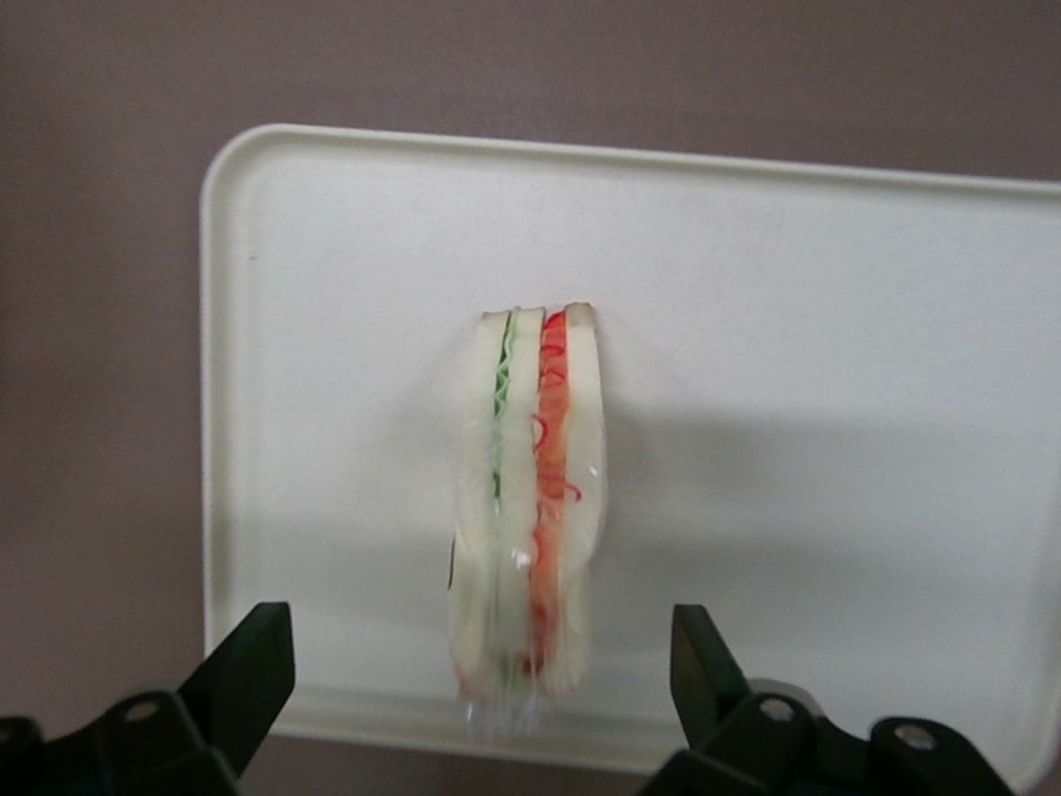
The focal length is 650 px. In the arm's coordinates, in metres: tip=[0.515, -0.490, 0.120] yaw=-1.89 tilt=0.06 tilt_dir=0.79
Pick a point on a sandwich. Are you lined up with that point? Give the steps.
Sandwich: at (531, 498)
Going straight down, the gripper lands at: (501, 560)
Error right in the image: about 0.009 m
Error up in the image: about 0.017 m
Image right, in the arm's axes = (cos(yaw), sin(yaw)) = (cos(-1.89), sin(-1.89)) = (-0.314, -0.949)
Image up, in the arm's axes = (-sin(yaw), cos(yaw)) = (0.949, -0.314)
Move = error right * image right + error up * image up = 0.009 * (-0.314, -0.949) + 0.017 * (0.949, -0.314) = (0.013, -0.014) m
Target = tip + move = (0.515, -0.490) + (0.013, -0.014) = (0.528, -0.504) m
Distance to move = sqrt(0.013^2 + (-0.014)^2) = 0.019 m
Lined up (within 0.02 m)? 0.019 < 0.02, so yes
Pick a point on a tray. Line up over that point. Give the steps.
Tray: at (829, 415)
Going straight down, the gripper lands at: (501, 560)
Error right in the image: about 0.128 m
Error up in the image: about 0.033 m
Image right, in the arm's axes = (cos(yaw), sin(yaw)) = (cos(-1.89), sin(-1.89)) = (-0.314, -0.949)
Image up, in the arm's axes = (-sin(yaw), cos(yaw)) = (0.949, -0.314)
Move = error right * image right + error up * image up = 0.128 * (-0.314, -0.949) + 0.033 * (0.949, -0.314) = (-0.009, -0.132) m
Target = tip + move = (0.515, -0.490) + (-0.009, -0.132) = (0.506, -0.622) m
Distance to move = sqrt((-0.009)^2 + (-0.132)^2) = 0.132 m
Lined up before the move (within 0.02 m)? 0.132 >= 0.02, so no
